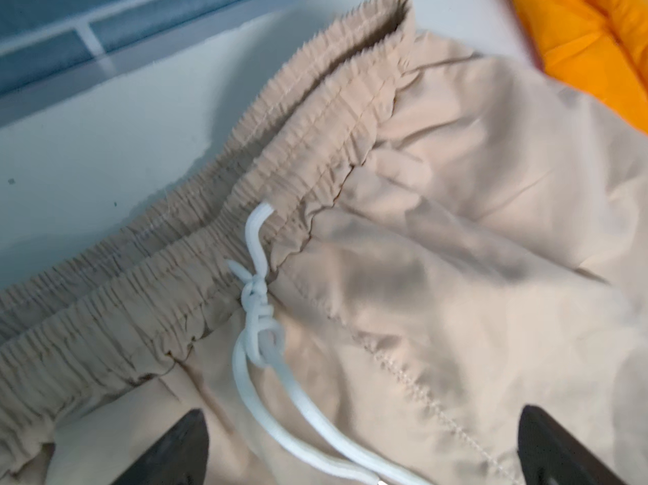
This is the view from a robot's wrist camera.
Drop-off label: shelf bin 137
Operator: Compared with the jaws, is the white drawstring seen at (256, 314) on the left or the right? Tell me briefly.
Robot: Left, I think.
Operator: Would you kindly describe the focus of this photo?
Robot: Slightly soft
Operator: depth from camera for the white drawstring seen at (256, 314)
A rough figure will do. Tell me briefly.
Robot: Depth: 16 centimetres.
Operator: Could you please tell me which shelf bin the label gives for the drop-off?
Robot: The label gives shelf bin 137.
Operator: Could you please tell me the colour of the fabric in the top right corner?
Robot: Bright orange
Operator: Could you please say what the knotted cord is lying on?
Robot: The knotted cord is lying on the garment with the gathered waistband.
